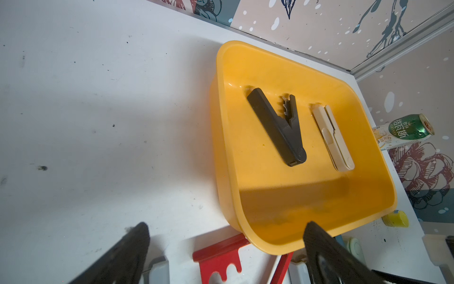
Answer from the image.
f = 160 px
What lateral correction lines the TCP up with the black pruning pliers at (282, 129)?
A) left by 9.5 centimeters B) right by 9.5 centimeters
B
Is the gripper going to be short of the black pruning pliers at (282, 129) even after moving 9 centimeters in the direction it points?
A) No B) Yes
B
